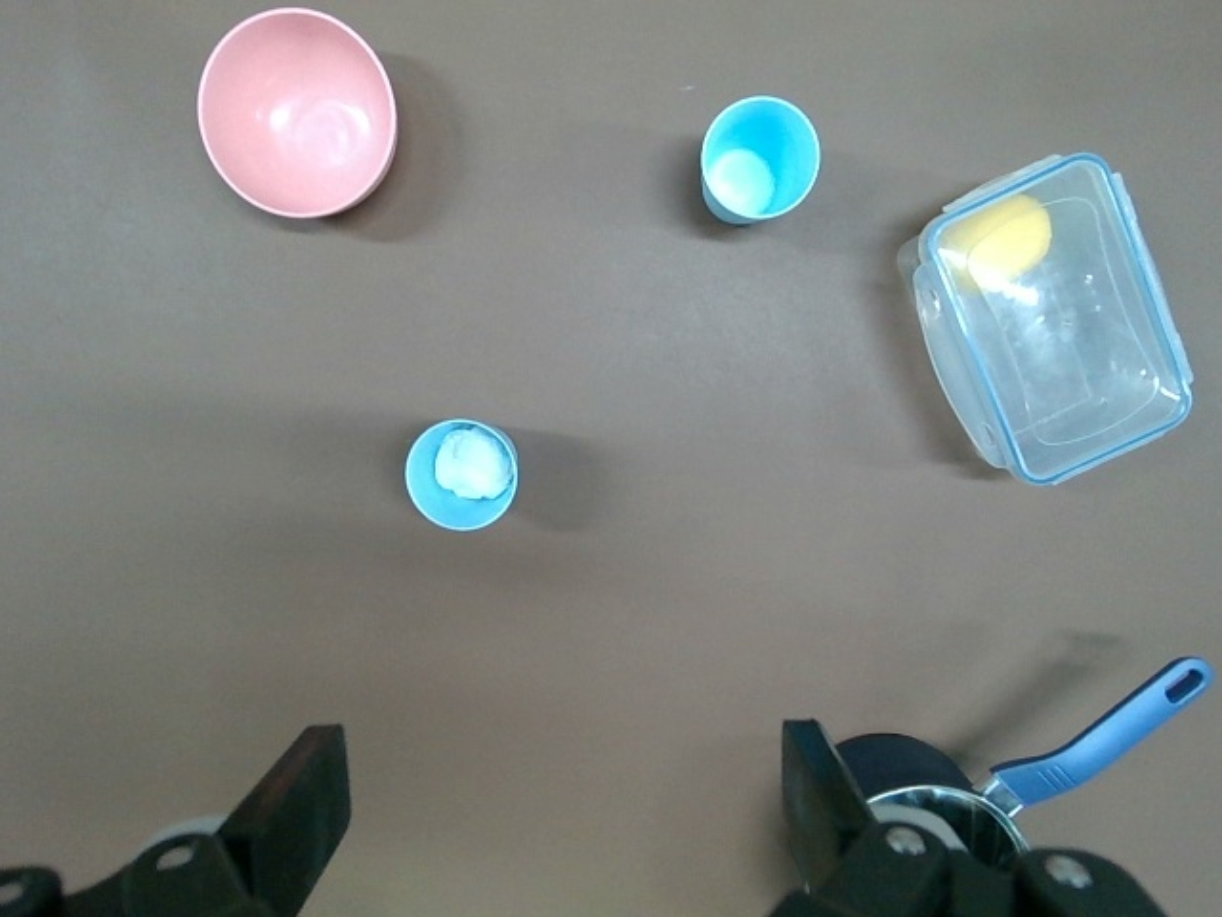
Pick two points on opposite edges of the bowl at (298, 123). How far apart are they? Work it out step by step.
Actual span ~ 13.3 cm
Edges: (197, 112), (396, 112)
Apparent span = 396 - 197 = 199 px
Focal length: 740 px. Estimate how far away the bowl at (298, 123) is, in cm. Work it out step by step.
Distance from the camera = focal length * actual span / apparent span = 740 * 13.3 / 199 = 49.5 cm
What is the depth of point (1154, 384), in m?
0.52
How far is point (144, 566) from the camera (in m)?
0.60
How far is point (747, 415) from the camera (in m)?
0.58
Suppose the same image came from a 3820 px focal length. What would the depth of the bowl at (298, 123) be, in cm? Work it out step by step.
Distance from the camera = focal length * actual span / apparent span = 3820 * 13.3 / 199 = 255.3 cm
